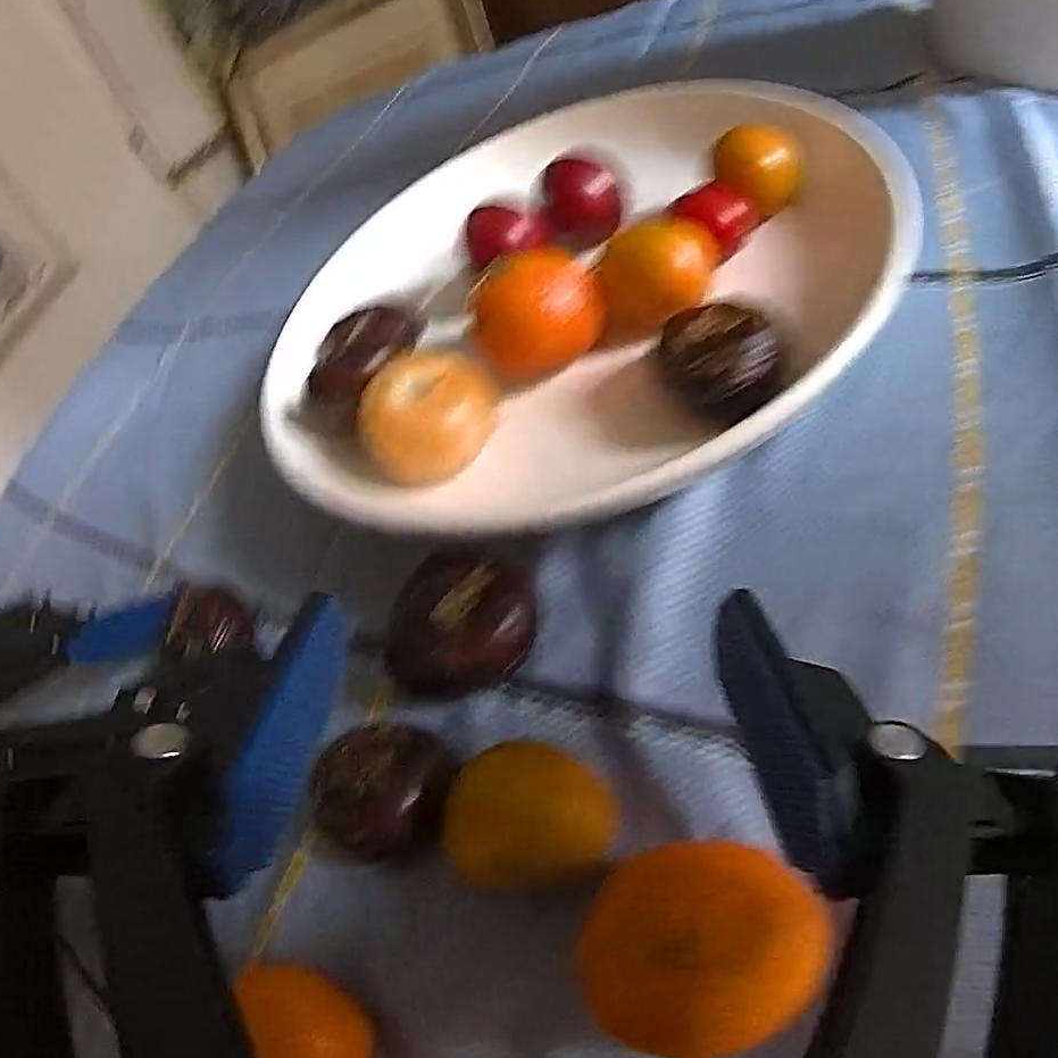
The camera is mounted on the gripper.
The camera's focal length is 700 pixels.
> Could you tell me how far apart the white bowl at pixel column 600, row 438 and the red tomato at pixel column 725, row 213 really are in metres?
0.096 m
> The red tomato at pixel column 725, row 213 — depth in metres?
0.240 m
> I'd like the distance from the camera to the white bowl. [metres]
0.221 m
